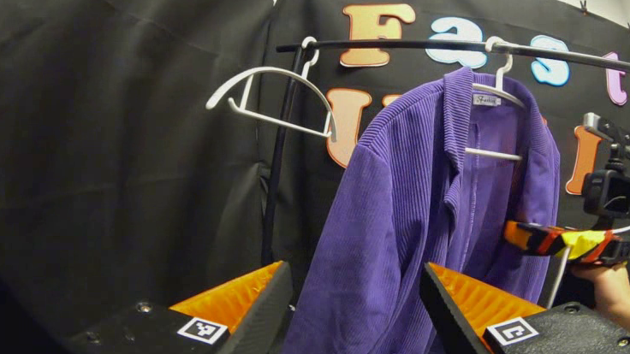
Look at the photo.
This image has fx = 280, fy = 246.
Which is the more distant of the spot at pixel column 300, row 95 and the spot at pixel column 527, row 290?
spot at pixel column 300, row 95
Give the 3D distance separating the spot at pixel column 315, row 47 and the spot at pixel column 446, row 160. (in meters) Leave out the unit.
0.335
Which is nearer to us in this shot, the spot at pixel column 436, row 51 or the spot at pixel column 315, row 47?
spot at pixel column 315, row 47
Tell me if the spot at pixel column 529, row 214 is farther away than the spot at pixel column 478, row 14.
no
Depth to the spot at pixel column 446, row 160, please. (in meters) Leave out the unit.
0.253
